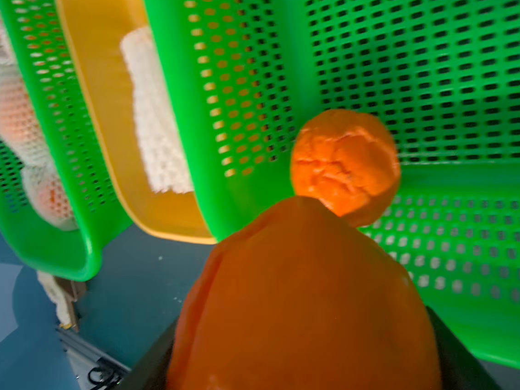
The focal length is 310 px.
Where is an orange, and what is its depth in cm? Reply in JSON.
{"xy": [344, 154], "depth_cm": 17.7}
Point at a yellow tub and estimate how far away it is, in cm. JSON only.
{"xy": [100, 4], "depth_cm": 28.5}
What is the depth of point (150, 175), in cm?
27.3
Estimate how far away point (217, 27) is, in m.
0.197
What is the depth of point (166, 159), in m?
0.263
